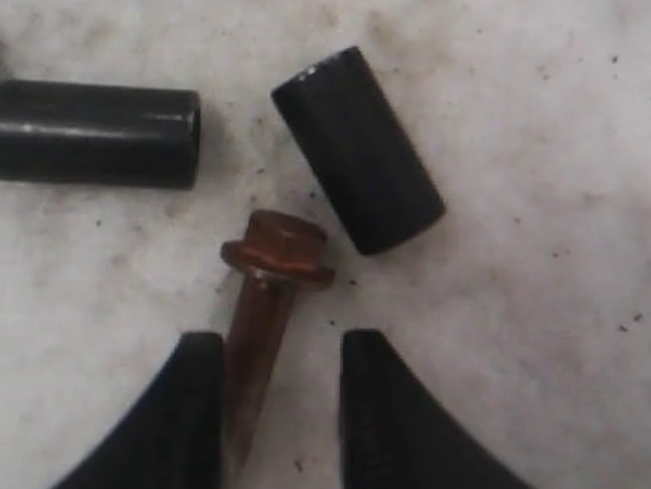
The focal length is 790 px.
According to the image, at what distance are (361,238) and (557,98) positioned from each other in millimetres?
48

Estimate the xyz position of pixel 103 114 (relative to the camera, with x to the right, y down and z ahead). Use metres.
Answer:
(-0.037, -0.022, 0.129)

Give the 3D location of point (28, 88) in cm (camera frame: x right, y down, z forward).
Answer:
(-5.1, -2.6, 13.0)

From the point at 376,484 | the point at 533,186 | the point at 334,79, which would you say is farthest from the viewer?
the point at 533,186

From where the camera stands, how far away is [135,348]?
5.90 inches

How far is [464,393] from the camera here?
0.158m

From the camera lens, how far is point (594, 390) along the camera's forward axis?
16.0cm

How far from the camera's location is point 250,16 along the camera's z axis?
0.469ft

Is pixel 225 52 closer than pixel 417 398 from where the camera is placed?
No

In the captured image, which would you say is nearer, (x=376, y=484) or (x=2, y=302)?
(x=376, y=484)

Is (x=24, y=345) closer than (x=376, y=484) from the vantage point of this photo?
No

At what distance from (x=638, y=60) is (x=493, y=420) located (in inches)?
2.95

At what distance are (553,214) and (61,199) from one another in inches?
3.69

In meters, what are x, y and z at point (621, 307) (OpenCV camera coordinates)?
(0.057, 0.012, 0.159)

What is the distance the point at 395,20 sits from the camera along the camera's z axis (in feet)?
0.479

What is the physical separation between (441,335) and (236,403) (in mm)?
42

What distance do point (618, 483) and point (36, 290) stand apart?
11.9 centimetres

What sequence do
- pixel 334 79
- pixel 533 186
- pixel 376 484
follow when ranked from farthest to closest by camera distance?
1. pixel 533 186
2. pixel 334 79
3. pixel 376 484

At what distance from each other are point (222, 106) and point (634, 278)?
86 millimetres

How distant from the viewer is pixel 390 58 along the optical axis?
147 millimetres

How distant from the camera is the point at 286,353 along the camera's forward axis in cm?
15.3

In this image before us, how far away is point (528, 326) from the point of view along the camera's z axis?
15.7cm

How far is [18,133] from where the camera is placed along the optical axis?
0.417 feet
